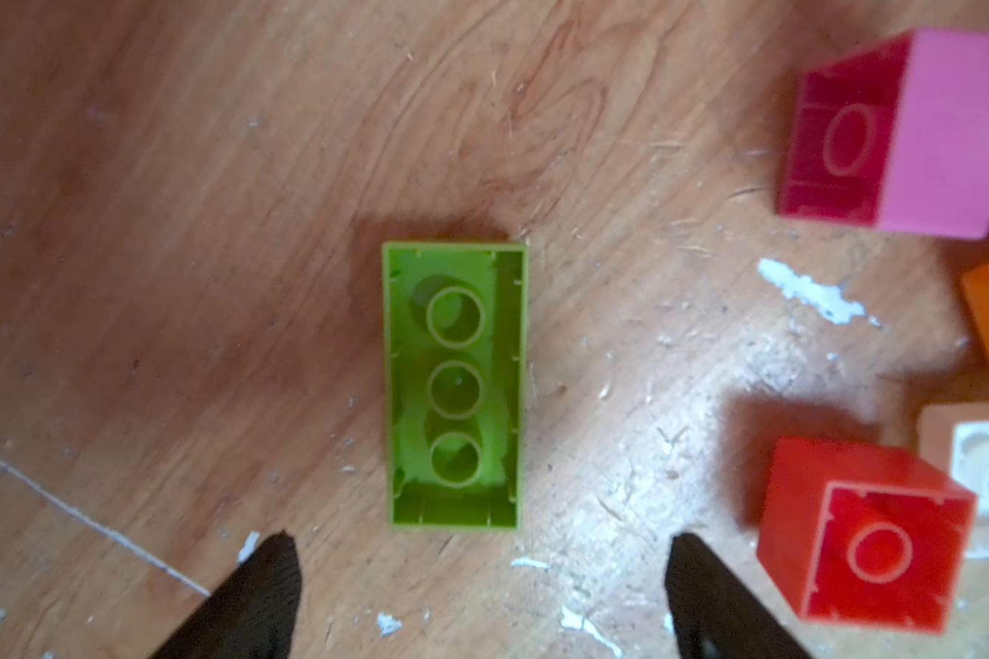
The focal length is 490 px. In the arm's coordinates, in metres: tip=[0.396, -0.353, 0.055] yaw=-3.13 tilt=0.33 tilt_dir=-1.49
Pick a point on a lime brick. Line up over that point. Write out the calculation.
Lime brick: at (455, 384)
Spot straight below the gripper: (481, 490)
Error right in the image ≈ -0.007 m
Error up in the image ≈ 0.025 m
Image right, in the arm's axes = (cos(yaw), sin(yaw)) = (cos(-3.13), sin(-3.13)) = (-1.000, -0.012)
Image up, in the arm's axes = (-sin(yaw), cos(yaw)) = (0.012, -1.000)
Move = error right * image right + error up * image up = -0.007 * (-1.000, -0.012) + 0.025 * (0.012, -1.000) = (0.007, -0.025) m
Target = tip + move = (0.396, -0.353) + (0.007, -0.025) = (0.403, -0.378) m
Distance to move = sqrt(0.007^2 + (-0.025)^2) = 0.026 m
Lined up before moving (within 0.02 m)? 0.026 >= 0.02, so no
